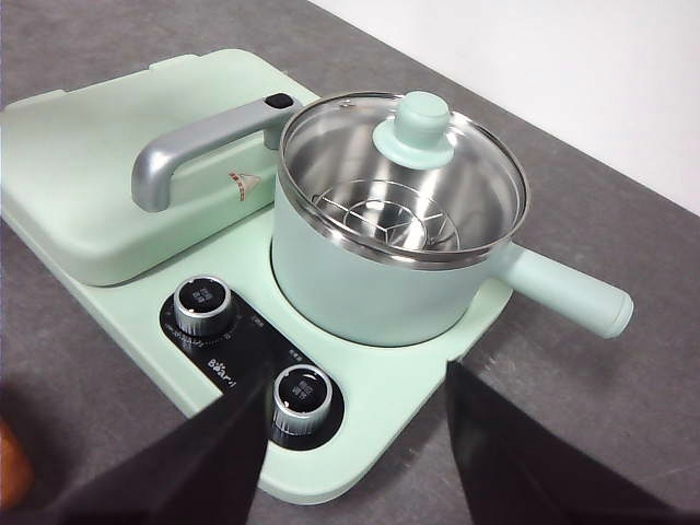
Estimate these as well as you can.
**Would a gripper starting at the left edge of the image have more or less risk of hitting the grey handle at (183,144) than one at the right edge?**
More

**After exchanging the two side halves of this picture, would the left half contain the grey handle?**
No

